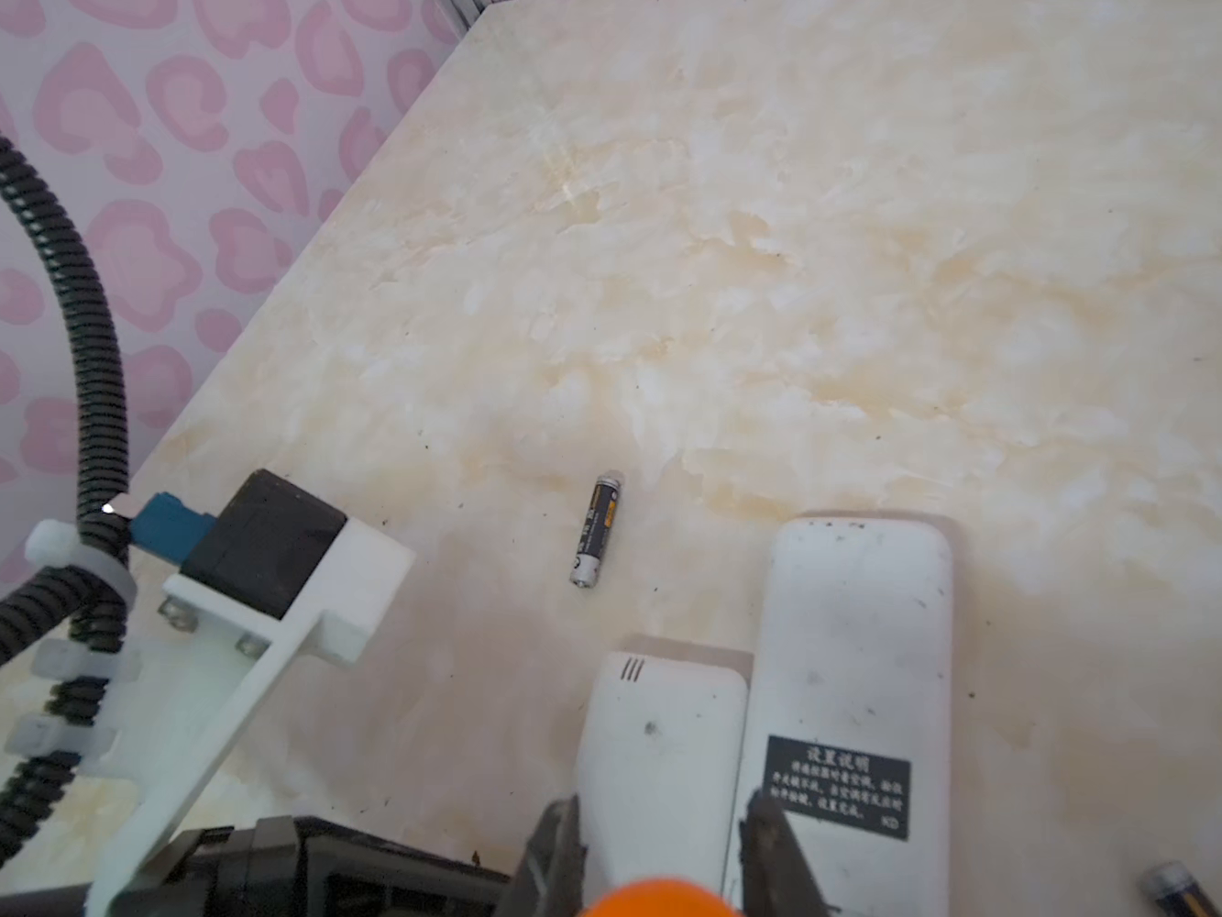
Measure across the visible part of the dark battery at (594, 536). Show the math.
True span ≈ 4.5 cm
Edges: (581, 586), (612, 471)
Apparent span = √((612 − 581)² + (586 − 471)²) = 119 px
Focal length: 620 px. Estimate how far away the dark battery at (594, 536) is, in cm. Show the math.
Distance from the camera = focal length × true span ÷ apparent span = 620 × 4.5 ÷ 119 = 23.4 cm
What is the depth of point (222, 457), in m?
0.398
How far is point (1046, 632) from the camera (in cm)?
17.1
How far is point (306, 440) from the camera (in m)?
0.366
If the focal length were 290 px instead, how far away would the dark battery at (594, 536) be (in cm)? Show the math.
Distance from the camera = focal length × true span ÷ apparent span = 290 × 4.5 ÷ 119 = 11.0 cm
